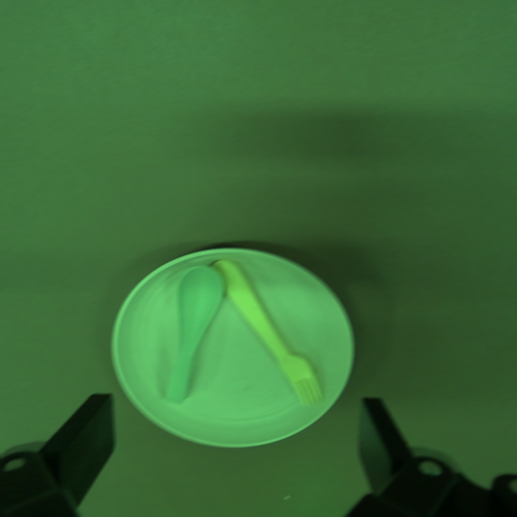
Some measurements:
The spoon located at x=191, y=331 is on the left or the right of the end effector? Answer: left
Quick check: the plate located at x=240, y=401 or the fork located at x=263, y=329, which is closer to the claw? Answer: the fork
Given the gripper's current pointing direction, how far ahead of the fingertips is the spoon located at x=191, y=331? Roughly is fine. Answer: roughly 19 centimeters
